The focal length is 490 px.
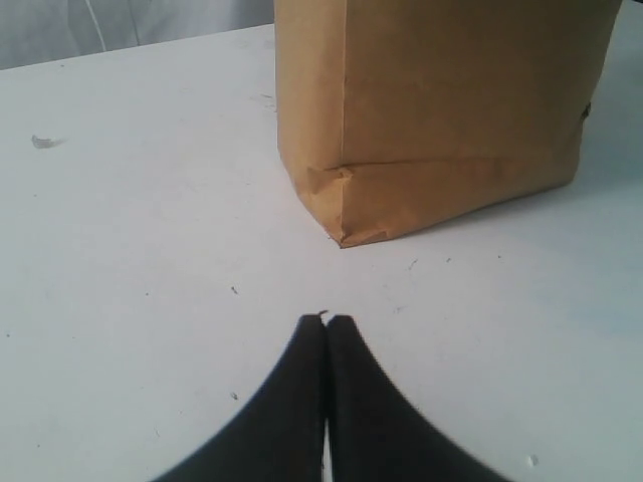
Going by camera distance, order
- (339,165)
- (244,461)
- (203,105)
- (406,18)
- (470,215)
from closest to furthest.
(244,461), (406,18), (339,165), (470,215), (203,105)

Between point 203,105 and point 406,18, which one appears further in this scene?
point 203,105

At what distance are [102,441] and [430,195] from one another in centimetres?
26.3

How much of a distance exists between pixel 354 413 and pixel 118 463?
9.08 inches

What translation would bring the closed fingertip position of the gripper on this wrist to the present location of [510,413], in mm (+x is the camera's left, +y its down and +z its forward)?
(-102, 74, 152)

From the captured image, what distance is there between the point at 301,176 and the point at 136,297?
0.152 metres

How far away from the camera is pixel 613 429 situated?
26.3cm

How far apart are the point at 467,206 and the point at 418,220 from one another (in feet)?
0.140

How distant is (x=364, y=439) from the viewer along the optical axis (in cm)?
6.9

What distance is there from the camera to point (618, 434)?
0.856 feet

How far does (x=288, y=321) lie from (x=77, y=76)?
500 mm

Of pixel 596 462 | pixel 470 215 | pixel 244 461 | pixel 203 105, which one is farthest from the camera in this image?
pixel 203 105

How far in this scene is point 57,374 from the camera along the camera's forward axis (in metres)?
0.301

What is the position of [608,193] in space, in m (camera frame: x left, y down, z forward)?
(-0.250, -0.022, 0.432)

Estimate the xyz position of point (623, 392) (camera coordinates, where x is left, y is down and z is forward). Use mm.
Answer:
(-171, 98, 281)

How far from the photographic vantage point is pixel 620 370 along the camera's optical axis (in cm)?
29.3

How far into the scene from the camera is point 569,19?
1.076 ft

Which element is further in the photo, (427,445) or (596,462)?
(596,462)

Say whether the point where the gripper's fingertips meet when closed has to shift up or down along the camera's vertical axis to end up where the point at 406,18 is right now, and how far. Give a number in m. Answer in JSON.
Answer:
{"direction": "up", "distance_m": 0.155}

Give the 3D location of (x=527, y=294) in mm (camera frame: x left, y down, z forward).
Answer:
(-143, 52, 342)

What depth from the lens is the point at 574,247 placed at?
380mm

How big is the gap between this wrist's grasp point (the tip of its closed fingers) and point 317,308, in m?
0.217

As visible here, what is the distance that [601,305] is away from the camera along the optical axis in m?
0.334

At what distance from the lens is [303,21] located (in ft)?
1.141

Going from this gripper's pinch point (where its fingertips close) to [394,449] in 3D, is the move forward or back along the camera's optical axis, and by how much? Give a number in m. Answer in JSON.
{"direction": "back", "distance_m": 0.053}

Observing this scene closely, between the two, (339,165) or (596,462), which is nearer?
(596,462)

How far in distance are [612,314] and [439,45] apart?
20.8 cm
